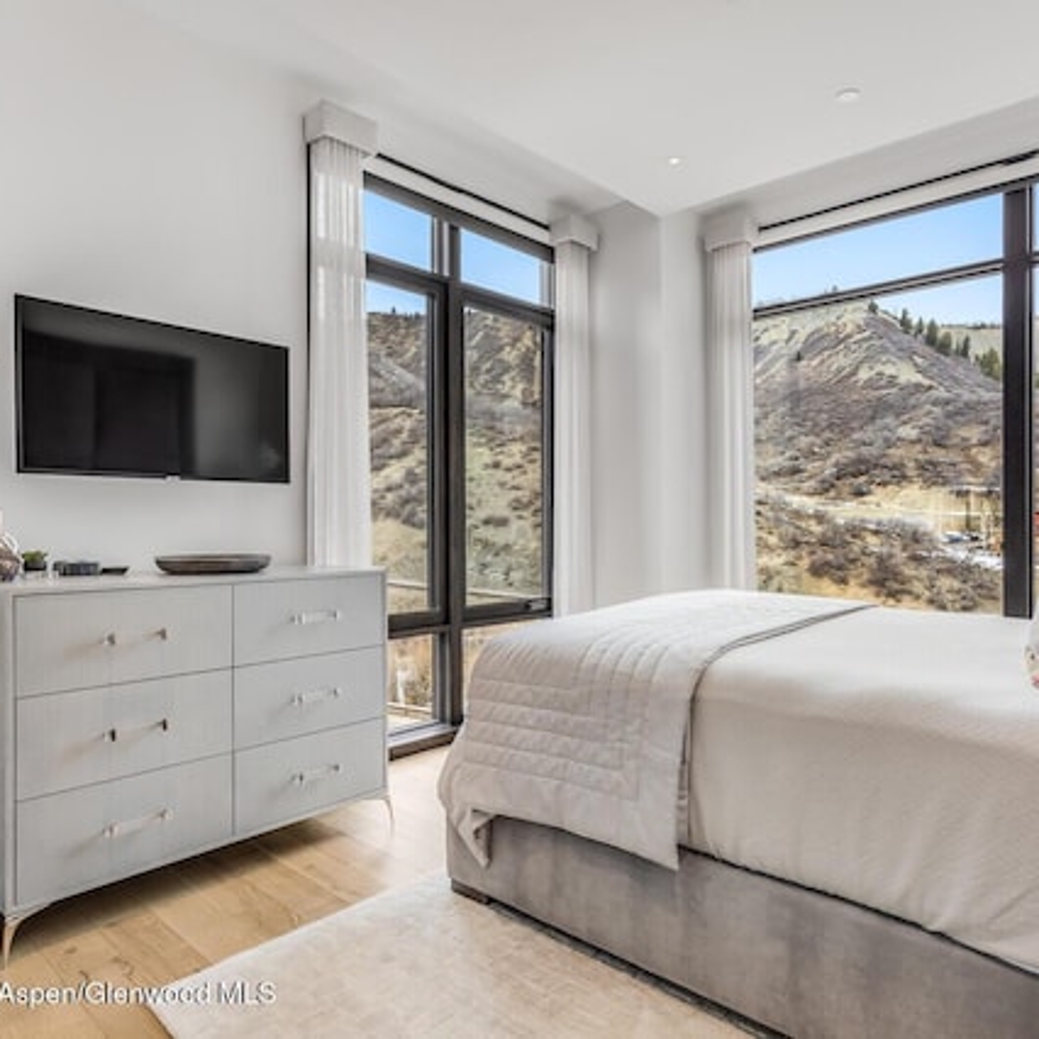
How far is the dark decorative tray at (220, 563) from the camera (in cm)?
225.6
